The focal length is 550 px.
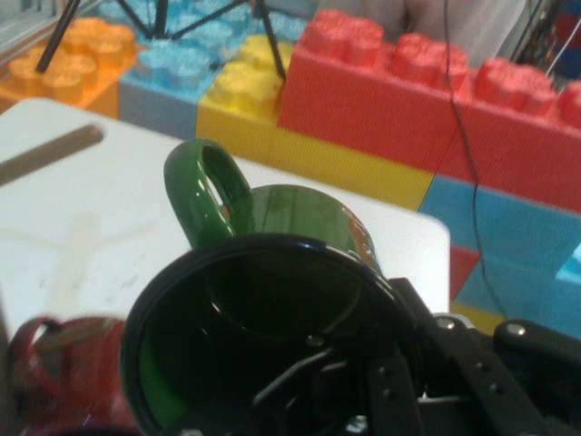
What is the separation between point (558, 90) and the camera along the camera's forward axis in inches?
41.49

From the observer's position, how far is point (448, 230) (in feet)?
3.607

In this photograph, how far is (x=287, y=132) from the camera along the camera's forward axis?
3.323 feet

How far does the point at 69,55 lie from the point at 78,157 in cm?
36.9

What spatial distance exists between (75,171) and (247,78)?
0.486m

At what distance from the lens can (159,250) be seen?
0.589 m

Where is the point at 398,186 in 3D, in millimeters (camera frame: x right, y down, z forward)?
(206, -59, 1050)

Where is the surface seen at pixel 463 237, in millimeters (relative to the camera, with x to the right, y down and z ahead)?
(345, 41, 1104)

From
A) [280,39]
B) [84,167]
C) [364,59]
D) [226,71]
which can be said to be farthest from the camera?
[280,39]

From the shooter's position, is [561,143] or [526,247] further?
[526,247]

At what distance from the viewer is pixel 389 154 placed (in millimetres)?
1005

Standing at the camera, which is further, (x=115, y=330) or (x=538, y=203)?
(x=538, y=203)

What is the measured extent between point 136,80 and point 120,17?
0.202 metres

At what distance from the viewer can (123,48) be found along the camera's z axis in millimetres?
1030

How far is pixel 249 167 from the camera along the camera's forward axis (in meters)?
0.740

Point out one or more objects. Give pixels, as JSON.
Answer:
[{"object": "mug", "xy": [271, 300]}]

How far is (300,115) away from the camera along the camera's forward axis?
0.984m

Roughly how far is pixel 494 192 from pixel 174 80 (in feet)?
2.047
